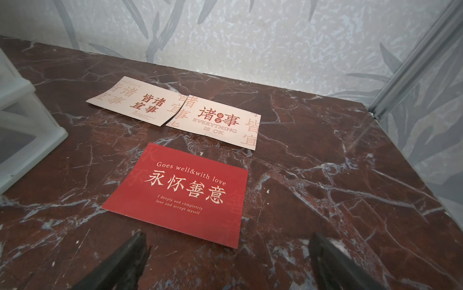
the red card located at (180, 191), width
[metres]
0.091 metres
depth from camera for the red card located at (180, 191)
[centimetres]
19.5 centimetres
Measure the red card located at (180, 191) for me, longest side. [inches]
5.6 inches
